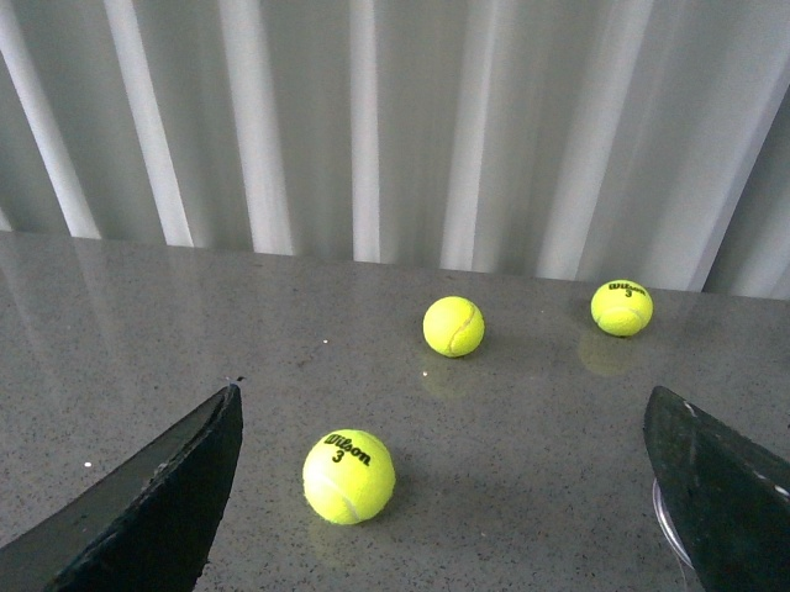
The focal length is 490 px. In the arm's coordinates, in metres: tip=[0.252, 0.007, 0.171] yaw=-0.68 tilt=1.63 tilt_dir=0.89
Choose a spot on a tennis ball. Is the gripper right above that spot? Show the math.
Tennis ball: pixel (349, 471)
Spot straight below the gripper: below the picture
Gap right in the picture ≈ -0.034 m
Gap up in the picture ≈ 0.178 m
Picture right, in the arm's axes = (cos(yaw), sin(yaw)) = (cos(-0.68), sin(-0.68)) = (0.778, -0.629)
Picture up, in the arm's axes = (-sin(yaw), cos(yaw)) = (0.629, 0.778)
Move = gap right · picture right + gap up · picture up = -0.034 · (0.778, -0.629) + 0.178 · (0.629, 0.778) = (0.086, 0.160) m
Goal = tip + move = (0.252, 0.007) + (0.086, 0.160) = (0.338, 0.167) m
Length of the move = √(0.086² + 0.160²) = 0.182 m
Lined up (within 0.02 m)? 0.182 ≥ 0.02, so no
